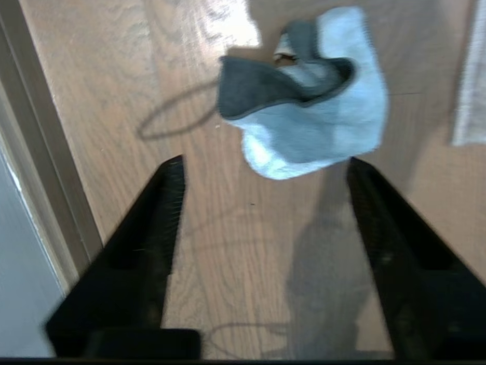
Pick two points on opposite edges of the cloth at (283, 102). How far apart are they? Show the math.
Actual size ≈ 13.8 cm
Edges: (226, 121), (380, 71)
Size in the image = √((380 - 226)² + (121 - 71)²) = 162 px
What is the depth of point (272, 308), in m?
0.469
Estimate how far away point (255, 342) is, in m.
0.506
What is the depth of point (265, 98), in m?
0.284
